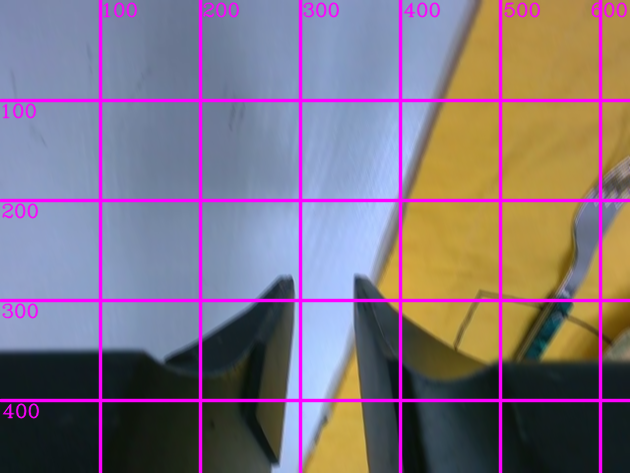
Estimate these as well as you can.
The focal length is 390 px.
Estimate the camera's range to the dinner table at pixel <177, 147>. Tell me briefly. Somewhere near 161 millimetres.
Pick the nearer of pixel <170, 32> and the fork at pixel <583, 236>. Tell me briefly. Pixel <170, 32> sits closer.
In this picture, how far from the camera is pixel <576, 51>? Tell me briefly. 163 millimetres.
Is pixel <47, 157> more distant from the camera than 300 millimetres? No
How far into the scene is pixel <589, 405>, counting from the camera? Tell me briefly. 31 millimetres, roughly.
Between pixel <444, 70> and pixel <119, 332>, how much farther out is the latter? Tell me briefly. About 42 millimetres further away.
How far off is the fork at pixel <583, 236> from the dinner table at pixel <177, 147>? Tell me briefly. The distance is about 216 millimetres.
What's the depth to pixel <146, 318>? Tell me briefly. Approximately 201 millimetres.
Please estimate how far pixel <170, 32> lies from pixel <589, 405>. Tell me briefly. Roughly 162 millimetres in a straight line.
